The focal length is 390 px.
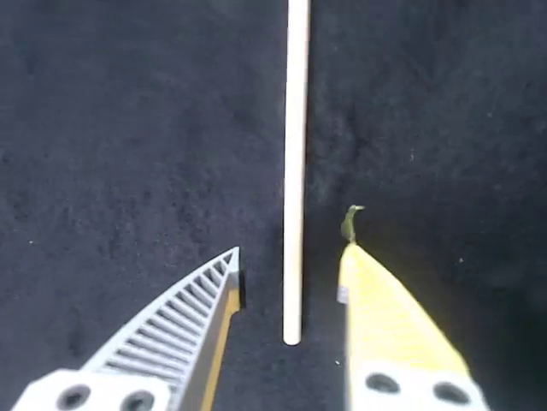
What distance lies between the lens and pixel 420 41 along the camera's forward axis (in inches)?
4.45

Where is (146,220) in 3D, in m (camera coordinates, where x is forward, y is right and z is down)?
(0.153, -0.046, 0.008)

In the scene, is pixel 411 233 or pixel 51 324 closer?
pixel 411 233

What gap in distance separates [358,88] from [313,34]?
0.022 meters

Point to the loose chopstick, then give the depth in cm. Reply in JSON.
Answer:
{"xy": [294, 128], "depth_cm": 12.9}

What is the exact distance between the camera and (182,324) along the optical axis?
3.78 inches

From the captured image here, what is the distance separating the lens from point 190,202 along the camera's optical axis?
0.480 ft

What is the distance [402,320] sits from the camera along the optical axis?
0.094 m

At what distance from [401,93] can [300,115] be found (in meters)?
0.031

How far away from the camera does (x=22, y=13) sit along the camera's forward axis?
148 mm

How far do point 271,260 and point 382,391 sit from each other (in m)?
0.072

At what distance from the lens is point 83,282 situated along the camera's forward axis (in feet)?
0.552

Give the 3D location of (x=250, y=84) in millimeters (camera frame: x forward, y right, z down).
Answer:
(129, -4, -39)

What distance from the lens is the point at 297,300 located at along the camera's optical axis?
141 mm

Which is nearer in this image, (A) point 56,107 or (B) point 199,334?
(B) point 199,334

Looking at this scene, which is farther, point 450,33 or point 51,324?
point 51,324

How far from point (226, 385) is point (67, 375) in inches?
3.80

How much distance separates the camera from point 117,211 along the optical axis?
0.156 metres
